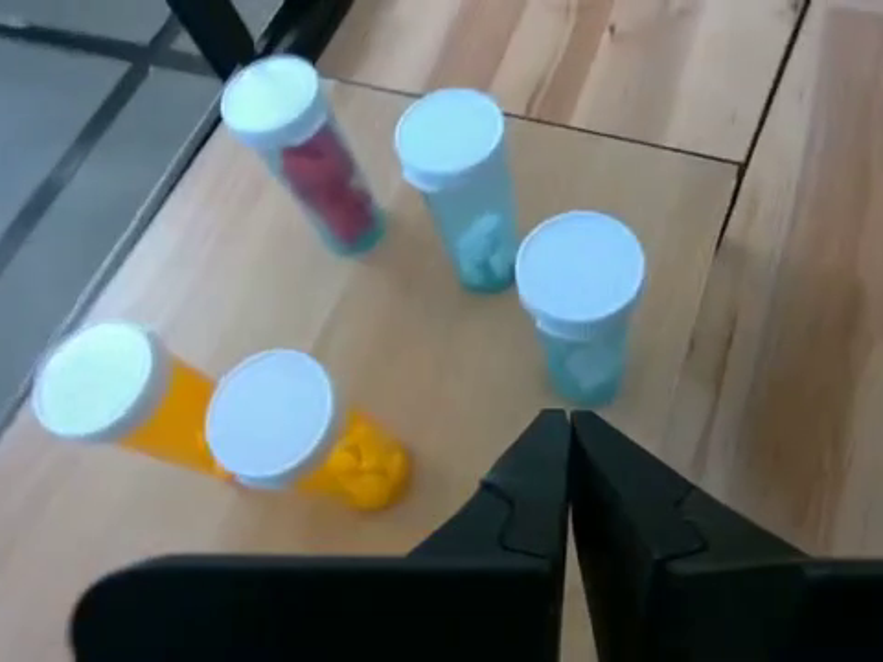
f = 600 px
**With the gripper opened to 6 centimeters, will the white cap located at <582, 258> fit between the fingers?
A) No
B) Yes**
B

